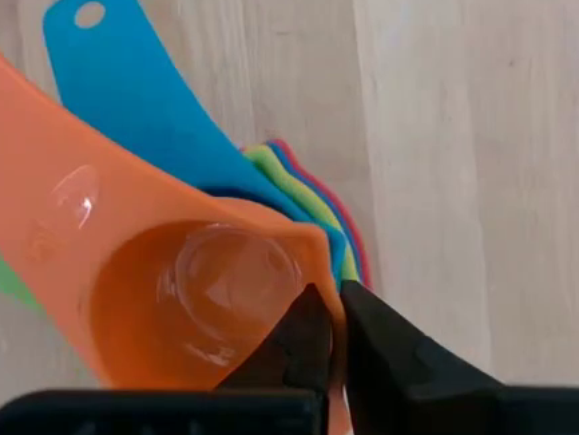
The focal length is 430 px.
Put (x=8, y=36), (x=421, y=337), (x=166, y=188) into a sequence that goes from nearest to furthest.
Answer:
(x=421, y=337) → (x=166, y=188) → (x=8, y=36)

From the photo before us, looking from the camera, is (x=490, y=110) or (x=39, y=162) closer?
(x=39, y=162)

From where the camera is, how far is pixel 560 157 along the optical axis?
0.624 feet

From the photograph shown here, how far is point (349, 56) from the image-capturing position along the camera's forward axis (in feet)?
0.603

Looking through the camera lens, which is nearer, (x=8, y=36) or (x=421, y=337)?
(x=421, y=337)

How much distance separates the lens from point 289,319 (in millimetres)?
81

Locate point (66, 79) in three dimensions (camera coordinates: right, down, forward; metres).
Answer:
(-0.062, -0.038, 0.118)

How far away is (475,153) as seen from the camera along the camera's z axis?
0.188 meters

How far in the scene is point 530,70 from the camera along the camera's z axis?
0.189 meters

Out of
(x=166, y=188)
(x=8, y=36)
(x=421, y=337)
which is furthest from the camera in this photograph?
(x=8, y=36)

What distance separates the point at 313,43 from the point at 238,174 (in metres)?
0.094

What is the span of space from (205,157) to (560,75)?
0.548ft

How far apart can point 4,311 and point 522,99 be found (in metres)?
0.238

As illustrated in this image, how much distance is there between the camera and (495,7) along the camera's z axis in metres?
0.188

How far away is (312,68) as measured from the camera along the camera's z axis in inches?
7.20

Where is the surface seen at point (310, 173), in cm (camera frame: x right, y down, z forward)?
(0.9, -1.9, 18.2)

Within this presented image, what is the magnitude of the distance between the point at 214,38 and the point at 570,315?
197mm

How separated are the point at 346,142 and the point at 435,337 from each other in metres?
0.093

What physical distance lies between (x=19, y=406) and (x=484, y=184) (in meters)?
0.190

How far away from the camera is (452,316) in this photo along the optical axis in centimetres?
18.7

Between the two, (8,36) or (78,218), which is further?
(8,36)

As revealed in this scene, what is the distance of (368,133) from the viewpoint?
7.26 inches

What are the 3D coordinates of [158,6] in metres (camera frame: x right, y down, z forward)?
(-0.055, -0.088, 0.178)
